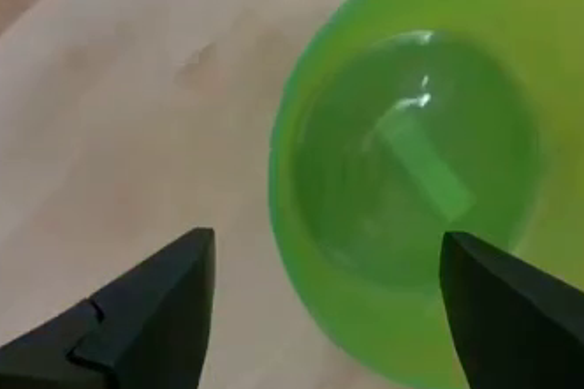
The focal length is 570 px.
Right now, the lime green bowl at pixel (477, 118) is 10.8 centimetres from the gripper tips.
